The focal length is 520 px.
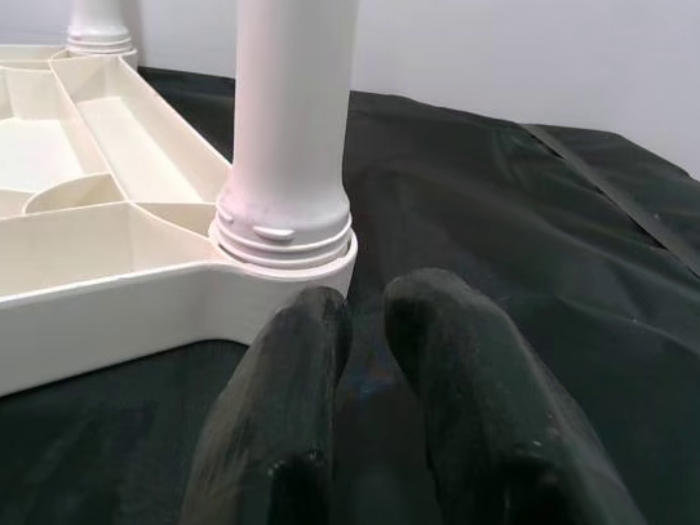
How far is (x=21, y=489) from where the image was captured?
0.131m

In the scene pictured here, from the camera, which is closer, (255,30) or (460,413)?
(460,413)

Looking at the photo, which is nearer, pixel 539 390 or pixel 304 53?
pixel 539 390

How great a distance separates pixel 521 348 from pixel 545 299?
0.158 metres

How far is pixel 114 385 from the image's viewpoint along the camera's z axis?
0.153 meters

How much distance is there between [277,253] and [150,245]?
58 mm

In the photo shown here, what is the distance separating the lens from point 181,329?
6.45 inches

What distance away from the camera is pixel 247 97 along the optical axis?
5.68 inches

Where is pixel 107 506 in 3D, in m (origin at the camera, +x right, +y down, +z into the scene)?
(-0.058, 0.058, 0.123)

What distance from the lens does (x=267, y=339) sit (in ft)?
0.253

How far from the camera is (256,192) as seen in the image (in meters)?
0.155

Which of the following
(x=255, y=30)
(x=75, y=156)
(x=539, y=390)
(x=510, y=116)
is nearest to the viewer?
(x=539, y=390)

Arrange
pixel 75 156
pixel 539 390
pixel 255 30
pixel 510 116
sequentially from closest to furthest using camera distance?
pixel 539 390 < pixel 255 30 < pixel 75 156 < pixel 510 116

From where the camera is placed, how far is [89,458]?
13.5 centimetres

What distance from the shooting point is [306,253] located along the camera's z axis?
0.159 m

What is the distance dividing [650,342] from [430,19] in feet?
1.183

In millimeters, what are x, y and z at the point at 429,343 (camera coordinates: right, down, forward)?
(12, 12, 80)

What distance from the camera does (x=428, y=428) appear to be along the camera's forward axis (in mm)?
78

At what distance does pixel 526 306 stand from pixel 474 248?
0.152ft

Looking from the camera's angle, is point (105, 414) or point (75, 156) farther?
point (75, 156)

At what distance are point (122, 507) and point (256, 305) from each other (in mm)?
64

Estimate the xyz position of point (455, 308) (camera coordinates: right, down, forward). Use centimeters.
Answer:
(1.6, 0.7, 8.0)
